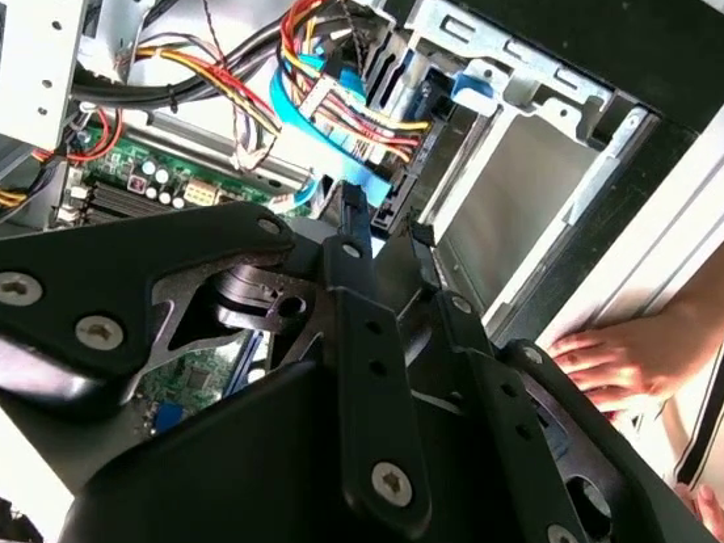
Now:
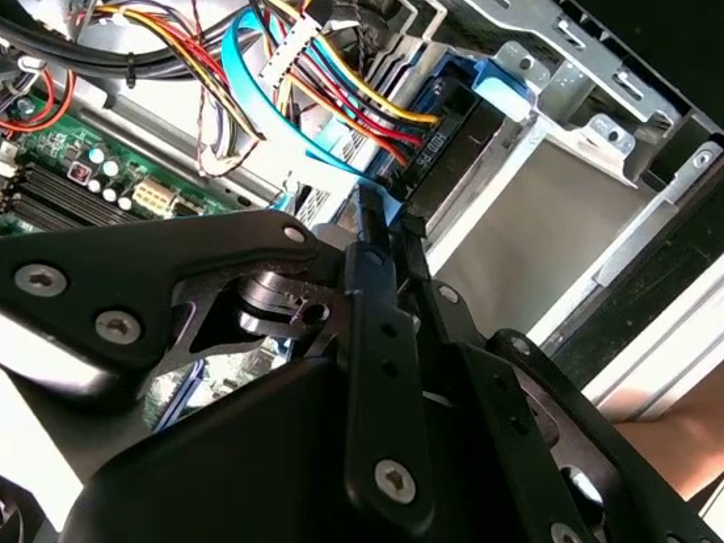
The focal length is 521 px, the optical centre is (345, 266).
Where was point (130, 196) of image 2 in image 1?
[181, 196]
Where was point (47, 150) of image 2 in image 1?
[107, 169]
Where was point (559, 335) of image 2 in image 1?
[543, 265]
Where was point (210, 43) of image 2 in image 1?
[232, 65]
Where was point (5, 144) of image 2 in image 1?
[72, 170]
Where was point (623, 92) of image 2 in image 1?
[563, 86]
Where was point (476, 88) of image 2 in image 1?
[454, 97]
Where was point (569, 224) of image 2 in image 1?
[548, 171]
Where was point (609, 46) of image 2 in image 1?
[547, 56]
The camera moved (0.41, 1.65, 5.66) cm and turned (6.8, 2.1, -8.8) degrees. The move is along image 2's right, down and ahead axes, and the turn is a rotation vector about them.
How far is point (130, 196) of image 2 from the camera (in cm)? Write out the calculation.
Match in image 1: (181, 196)
Lens distortion: small
With the camera's turn undone = (181, 196) rotated by (-6.8, -2.1, 8.8) degrees = (170, 232)
Shift in x = 170 − 130 = 40 px
Pixels from centre = 170 − 345 = -175 px
Depth = (focal length × move right − pixels from centre × move ahead) / shift = (521 × 0.41 − (-175) × 5.66) / 40 = (213.61 − (-990.5)) / 40 = 1204.11 / 40 = 30.1 cm
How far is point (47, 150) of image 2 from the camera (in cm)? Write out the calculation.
Match in image 1: (107, 169)
Lens distortion: small
With the camera's turn undone = (107, 169) rotated by (-6.8, -2.1, 8.8) degrees = (101, 194)
Shift in x = 101 − 47 = 54 px
Pixels from centre = 101 − 345 = -244 px
Depth = (focal length × move right − pixels from centre × move ahead) / shift = (521 × 0.41 − (-244) × 5.66) / 54 = (213.61 − (-1381.04)) / 54 = 1594.65 / 54 = 29.5 cm
